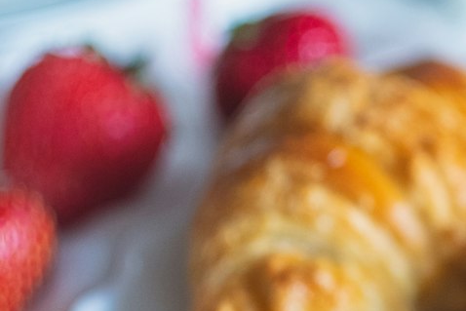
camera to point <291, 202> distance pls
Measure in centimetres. Its depth is about 53.2 centimetres.
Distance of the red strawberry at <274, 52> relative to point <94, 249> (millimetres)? I'd say 66 millimetres.
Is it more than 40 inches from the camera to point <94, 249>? No.
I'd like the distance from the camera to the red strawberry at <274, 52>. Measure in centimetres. I'd estimate 60.5 centimetres.
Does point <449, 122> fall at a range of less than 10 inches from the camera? No.
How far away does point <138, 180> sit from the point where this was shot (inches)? Depth: 23.5 inches.
